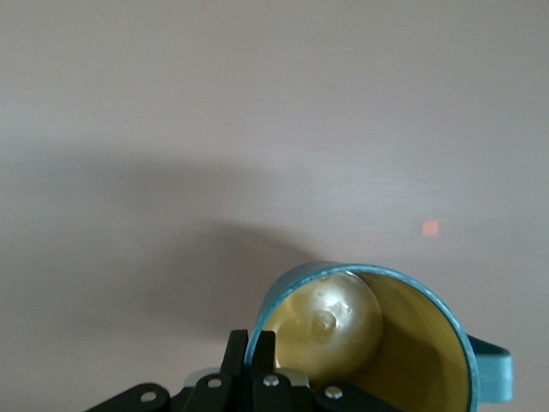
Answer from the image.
In terms of depth, which comes first from the camera: the cup at (377, 353) or point (96, 104)?
the cup at (377, 353)

In terms of depth, which comes first from the camera: point (386, 395) or point (14, 258)?
point (386, 395)

In terms of depth, which comes first from the camera: point (513, 310) or point (424, 399)?
point (424, 399)

Check: point (386, 207) nearer than 20 inches to camera? True or false?
true

